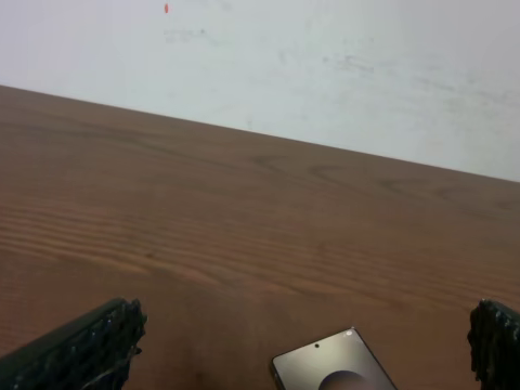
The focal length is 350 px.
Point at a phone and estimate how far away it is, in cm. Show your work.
Location: (334, 364)
Edge pixels: (273, 359), (376, 359)
Size in the image = 376 - 273 = 103 px
Physical size: about 8.0 cm
Distance from the camera = focal length * physical size / size in the image = 350 * 8.0 / 103 = 27.2 cm
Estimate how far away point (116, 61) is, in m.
0.56
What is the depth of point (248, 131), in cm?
61.7
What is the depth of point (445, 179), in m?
0.61
